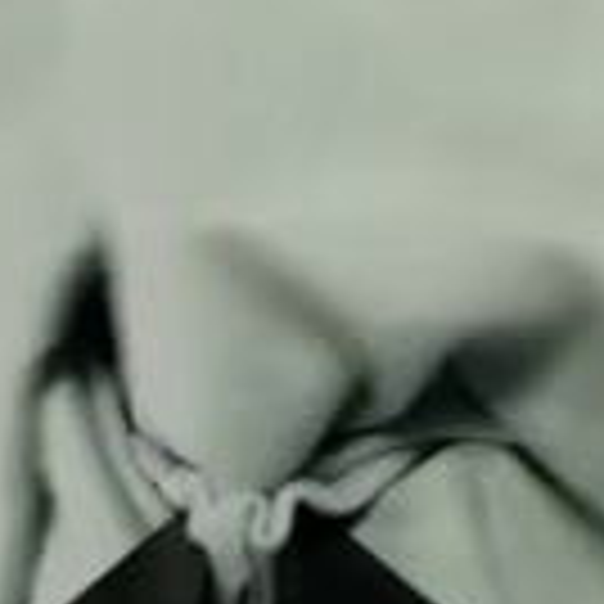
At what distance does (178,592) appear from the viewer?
0.146 metres

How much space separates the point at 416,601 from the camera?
0.145 metres

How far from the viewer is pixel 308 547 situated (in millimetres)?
165

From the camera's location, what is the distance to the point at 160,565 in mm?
154

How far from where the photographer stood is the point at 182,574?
15.1cm

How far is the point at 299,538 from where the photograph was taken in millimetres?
167
